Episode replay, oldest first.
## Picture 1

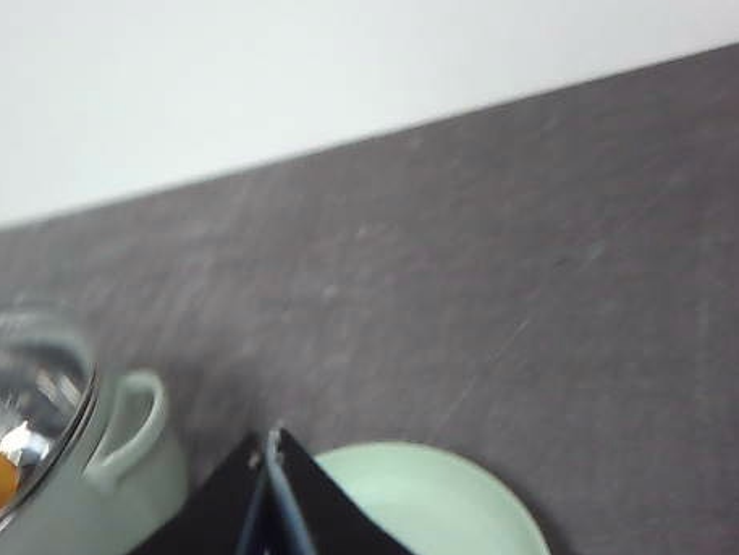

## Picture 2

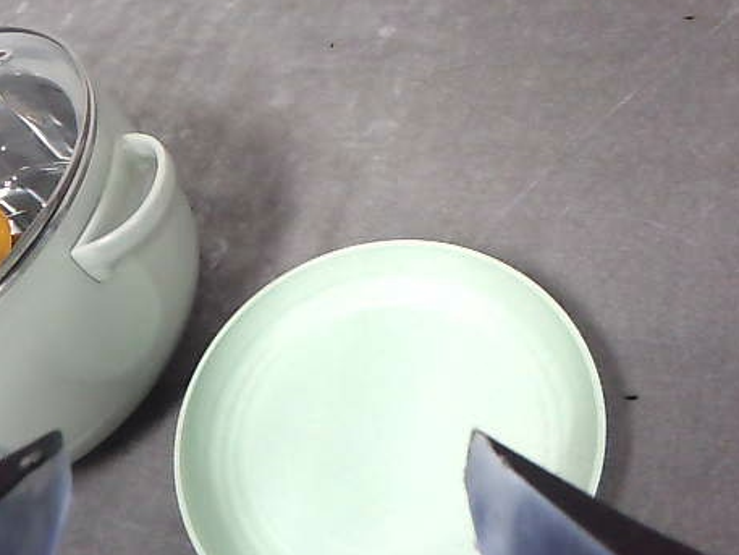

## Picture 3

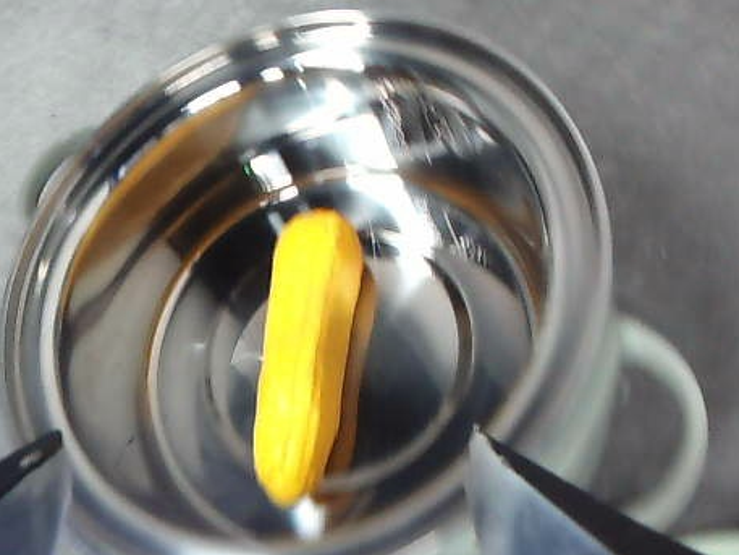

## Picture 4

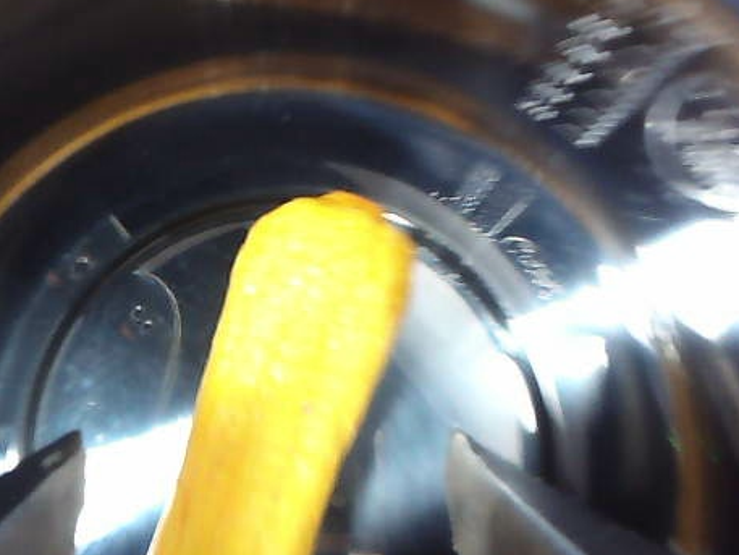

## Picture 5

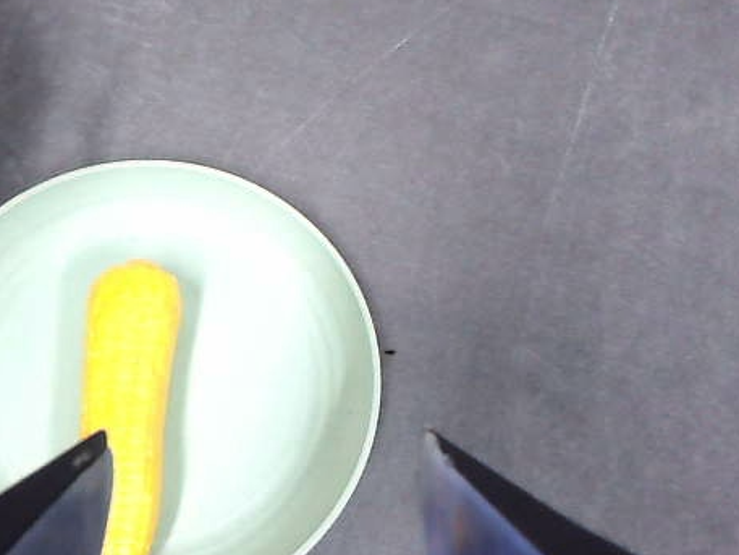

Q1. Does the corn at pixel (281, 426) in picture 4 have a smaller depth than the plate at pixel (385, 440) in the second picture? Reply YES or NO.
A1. YES

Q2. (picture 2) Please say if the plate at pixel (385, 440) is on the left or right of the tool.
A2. right

